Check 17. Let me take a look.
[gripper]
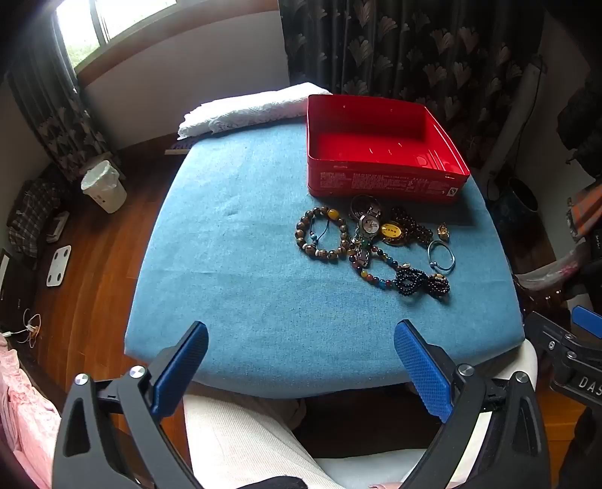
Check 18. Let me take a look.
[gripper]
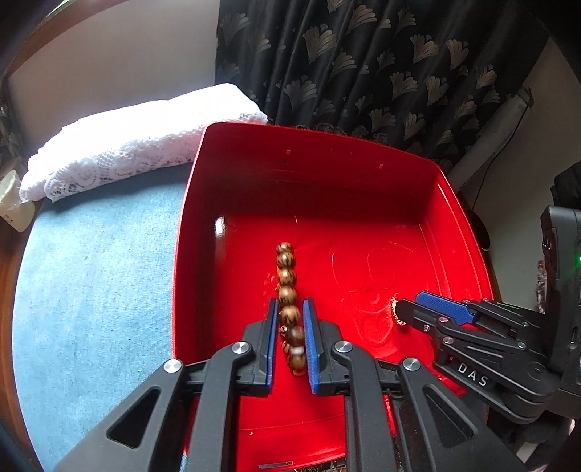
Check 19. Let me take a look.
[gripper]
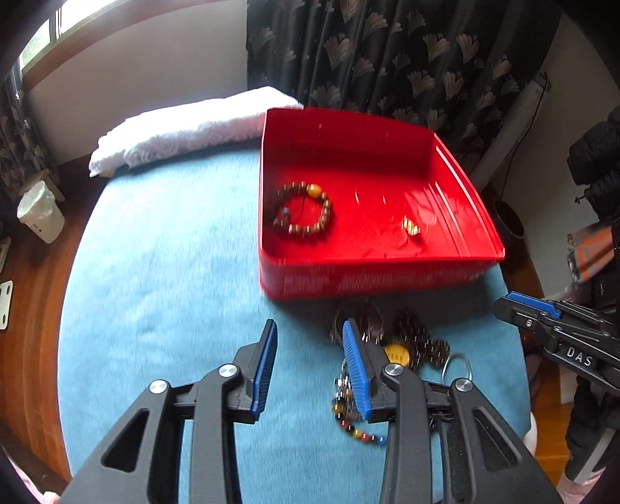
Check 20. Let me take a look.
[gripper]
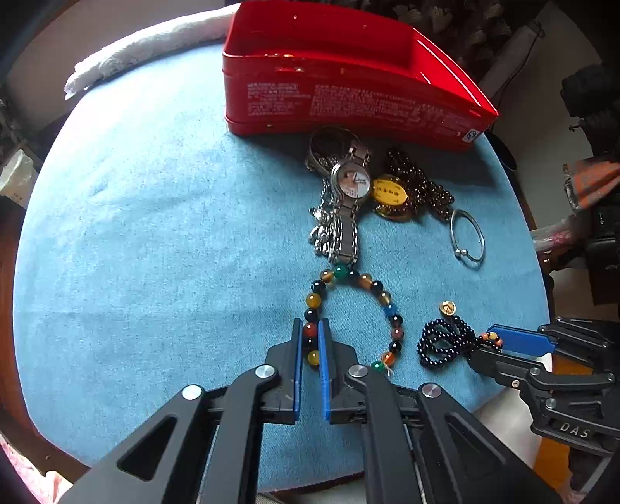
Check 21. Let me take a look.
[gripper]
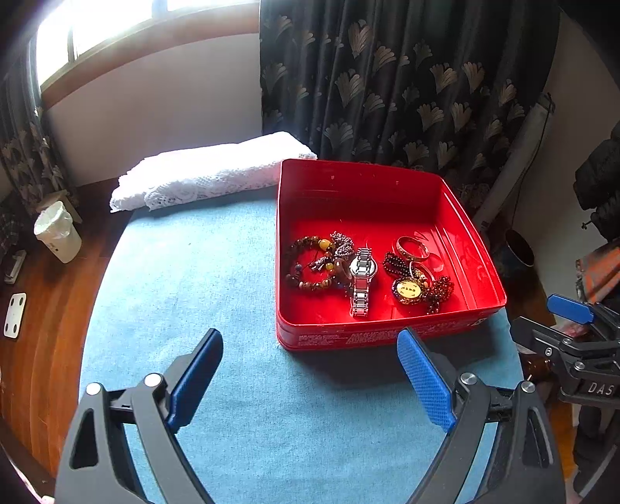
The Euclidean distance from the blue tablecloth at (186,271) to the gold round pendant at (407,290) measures 26 cm.
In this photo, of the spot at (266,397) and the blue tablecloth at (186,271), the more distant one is the blue tablecloth at (186,271).
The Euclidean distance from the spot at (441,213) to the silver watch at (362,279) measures 19 cm.
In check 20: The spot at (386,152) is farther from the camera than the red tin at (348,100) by 4 cm.
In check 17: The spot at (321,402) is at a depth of 60 cm.
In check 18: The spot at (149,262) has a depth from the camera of 16 cm.
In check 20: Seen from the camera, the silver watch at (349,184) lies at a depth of 14 cm.
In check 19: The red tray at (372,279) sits 18 cm from the camera.
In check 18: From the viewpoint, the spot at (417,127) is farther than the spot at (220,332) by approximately 57 cm.
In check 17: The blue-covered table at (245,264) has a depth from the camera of 28 cm.
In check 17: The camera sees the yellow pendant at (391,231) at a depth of 29 cm.
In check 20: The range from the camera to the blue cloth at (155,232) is 13 cm.
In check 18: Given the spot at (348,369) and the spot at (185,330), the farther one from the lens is the spot at (185,330).
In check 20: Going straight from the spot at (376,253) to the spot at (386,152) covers 9 cm.
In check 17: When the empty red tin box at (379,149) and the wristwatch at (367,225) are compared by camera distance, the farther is the empty red tin box.
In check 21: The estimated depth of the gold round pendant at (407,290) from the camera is 25 cm.
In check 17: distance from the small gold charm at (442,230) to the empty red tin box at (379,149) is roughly 19 cm
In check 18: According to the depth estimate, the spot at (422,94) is 59 cm from the camera.
